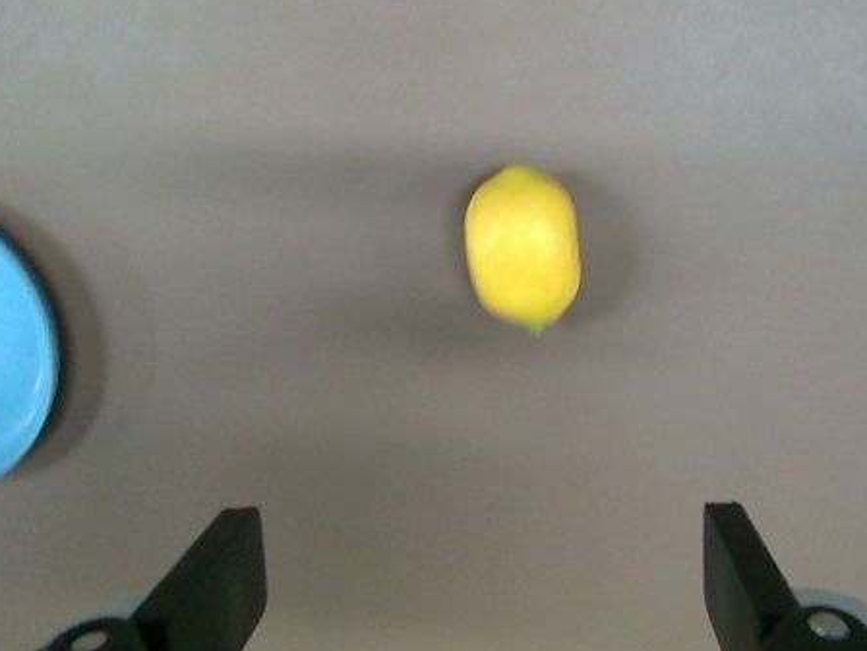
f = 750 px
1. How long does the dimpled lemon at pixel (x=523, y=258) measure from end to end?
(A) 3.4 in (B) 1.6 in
(A) 3.4 in
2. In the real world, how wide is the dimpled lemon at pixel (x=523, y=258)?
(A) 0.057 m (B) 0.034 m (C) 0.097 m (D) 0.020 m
(A) 0.057 m
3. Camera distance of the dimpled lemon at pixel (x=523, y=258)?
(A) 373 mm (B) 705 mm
(A) 373 mm
